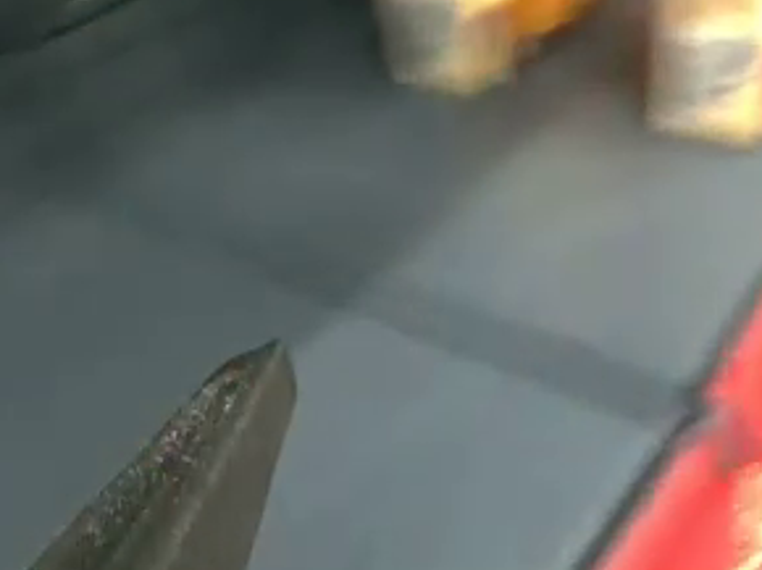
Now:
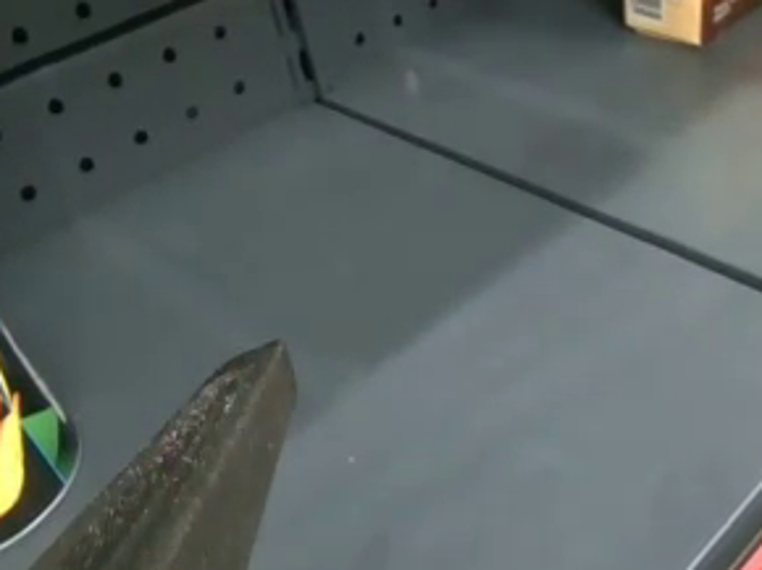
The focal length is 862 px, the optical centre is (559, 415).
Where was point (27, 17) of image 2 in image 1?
out of view
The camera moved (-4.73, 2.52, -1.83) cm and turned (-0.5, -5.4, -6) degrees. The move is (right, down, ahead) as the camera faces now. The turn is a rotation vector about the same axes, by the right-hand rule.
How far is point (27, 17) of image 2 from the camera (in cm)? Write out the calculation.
Same point in image 1: out of view, so can't triangulate
Depth ≈ 29.3 cm
